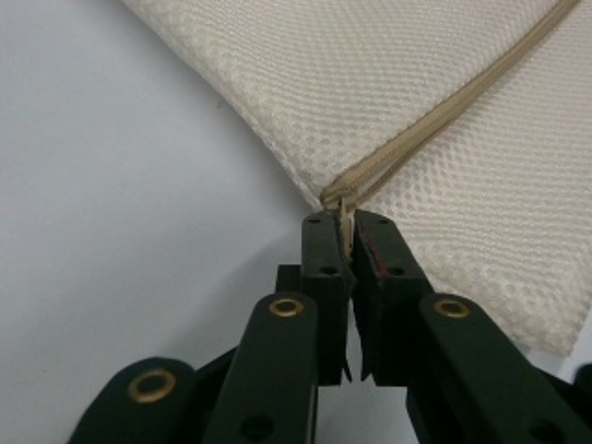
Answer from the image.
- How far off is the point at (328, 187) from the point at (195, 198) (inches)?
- 1.8 inches.
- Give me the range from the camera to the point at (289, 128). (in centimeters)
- 13.1 centimeters.
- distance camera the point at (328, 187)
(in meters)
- 0.121 meters.
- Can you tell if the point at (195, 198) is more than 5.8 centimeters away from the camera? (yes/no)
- Yes.
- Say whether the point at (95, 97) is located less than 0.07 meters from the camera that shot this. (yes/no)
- No.
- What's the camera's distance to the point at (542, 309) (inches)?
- 4.9 inches.
